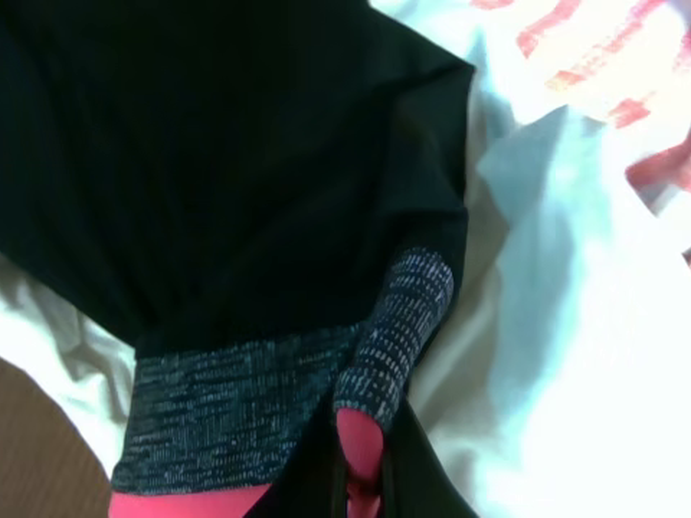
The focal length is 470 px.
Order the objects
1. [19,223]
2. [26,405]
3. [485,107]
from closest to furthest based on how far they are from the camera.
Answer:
[485,107]
[19,223]
[26,405]

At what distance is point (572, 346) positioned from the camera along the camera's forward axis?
107 millimetres

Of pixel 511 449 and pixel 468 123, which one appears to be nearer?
pixel 511 449

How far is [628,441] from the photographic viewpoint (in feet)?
0.359

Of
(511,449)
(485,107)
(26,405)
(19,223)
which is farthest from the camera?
(26,405)

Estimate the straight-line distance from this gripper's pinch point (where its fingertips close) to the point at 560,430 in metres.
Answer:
0.049

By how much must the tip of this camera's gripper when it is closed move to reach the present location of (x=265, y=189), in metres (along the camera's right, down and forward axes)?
(-0.031, -0.058, 0.066)

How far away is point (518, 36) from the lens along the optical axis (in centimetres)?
15.7

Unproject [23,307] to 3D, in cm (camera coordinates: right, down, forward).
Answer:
(-12.5, 1.9, 18.7)

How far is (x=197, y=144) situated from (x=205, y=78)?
0.025 metres

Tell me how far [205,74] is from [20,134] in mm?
73

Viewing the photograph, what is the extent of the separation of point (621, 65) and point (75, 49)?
19.9cm

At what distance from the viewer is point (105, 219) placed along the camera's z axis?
0.178 m

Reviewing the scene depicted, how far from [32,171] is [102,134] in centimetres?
3.0

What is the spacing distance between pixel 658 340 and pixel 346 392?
3.14 inches

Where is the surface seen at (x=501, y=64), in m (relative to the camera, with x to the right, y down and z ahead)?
(0.052, -0.065, 0.153)

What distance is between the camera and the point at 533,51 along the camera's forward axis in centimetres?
15.7

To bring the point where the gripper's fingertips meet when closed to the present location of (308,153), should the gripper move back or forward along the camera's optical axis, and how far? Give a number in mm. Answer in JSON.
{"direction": "forward", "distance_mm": 64}

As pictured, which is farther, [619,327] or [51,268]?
[51,268]

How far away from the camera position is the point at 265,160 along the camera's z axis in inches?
6.33

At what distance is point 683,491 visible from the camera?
109 mm

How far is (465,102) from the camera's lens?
0.153 metres

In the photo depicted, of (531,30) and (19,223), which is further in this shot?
(19,223)

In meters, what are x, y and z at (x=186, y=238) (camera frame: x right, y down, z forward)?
(-0.057, -0.008, 0.170)

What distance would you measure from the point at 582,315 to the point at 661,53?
104 millimetres

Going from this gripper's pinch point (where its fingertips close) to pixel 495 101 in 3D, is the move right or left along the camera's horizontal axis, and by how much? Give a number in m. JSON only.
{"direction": "right", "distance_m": 0.045}

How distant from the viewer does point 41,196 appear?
7.02 inches
